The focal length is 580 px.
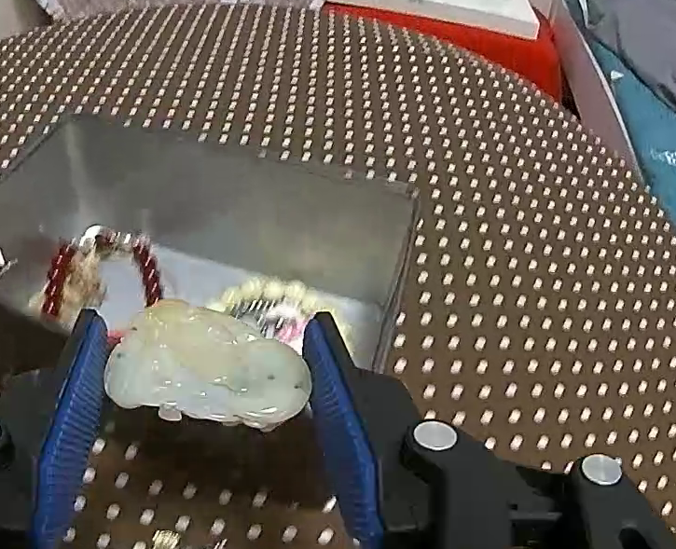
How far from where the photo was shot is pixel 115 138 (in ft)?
0.67

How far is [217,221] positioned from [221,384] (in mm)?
124

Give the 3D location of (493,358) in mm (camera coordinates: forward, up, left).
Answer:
(235, -36, -66)

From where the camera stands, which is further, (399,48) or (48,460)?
(399,48)

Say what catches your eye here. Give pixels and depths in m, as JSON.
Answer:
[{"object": "pale green jade pendant", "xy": [205, 366], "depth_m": 0.113}, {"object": "metal box", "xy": [233, 201], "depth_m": 0.215}]

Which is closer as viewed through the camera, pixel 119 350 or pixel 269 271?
pixel 119 350

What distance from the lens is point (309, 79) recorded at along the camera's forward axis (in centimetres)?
36.2

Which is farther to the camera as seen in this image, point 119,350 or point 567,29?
point 567,29

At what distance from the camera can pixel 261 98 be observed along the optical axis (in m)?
0.34

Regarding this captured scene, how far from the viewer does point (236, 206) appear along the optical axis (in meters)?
0.22

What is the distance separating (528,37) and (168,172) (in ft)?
4.24

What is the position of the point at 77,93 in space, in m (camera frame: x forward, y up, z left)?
(0.324, 0.113, 0.162)

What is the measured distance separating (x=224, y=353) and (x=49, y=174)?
0.14m

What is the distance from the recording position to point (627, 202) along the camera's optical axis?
0.32 metres

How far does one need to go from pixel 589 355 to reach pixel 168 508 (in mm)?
183

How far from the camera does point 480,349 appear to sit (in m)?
0.24

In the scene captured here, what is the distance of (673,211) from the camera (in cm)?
78.9

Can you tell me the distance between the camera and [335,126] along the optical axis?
331 millimetres
